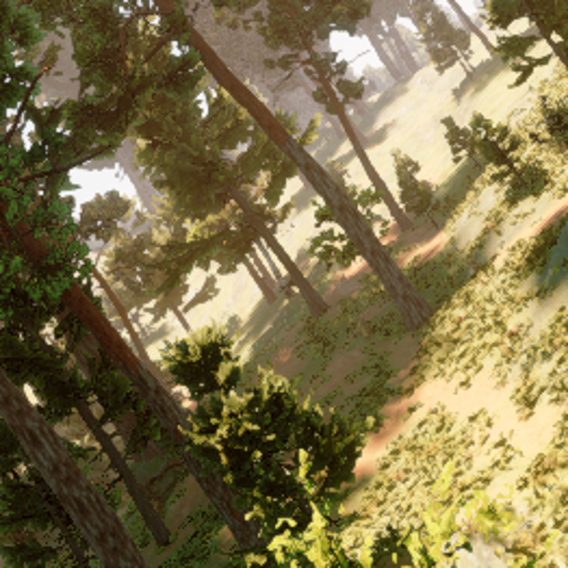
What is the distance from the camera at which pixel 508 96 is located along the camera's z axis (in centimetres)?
4629

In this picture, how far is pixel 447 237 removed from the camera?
33057 mm

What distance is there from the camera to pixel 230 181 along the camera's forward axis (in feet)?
117

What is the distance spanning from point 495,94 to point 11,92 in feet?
129

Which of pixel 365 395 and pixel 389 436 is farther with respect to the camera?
pixel 365 395

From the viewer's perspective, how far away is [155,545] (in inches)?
1033

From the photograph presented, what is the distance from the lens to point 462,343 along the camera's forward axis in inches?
879

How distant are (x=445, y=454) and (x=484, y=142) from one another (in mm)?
13807

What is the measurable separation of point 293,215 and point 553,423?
2573 inches

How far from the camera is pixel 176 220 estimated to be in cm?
5211

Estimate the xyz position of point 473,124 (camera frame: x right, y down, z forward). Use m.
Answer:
(7.68, -6.43, 26.63)

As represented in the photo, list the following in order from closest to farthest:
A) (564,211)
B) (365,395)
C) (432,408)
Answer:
1. (432,408)
2. (564,211)
3. (365,395)

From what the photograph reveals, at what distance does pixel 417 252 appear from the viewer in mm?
35082

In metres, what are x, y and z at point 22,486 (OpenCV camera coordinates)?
(-6.44, 4.76, 19.86)

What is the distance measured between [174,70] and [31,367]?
1091 centimetres

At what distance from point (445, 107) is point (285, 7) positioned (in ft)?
92.9

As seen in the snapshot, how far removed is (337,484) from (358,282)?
2365 centimetres

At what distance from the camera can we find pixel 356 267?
41253 mm

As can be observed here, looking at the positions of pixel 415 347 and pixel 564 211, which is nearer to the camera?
pixel 564 211

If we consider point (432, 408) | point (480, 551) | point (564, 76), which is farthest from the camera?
point (564, 76)

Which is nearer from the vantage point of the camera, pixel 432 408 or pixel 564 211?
pixel 432 408

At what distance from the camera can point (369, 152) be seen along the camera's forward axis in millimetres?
71991

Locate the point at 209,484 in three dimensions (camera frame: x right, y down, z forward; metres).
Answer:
(-1.67, 4.56, 18.56)
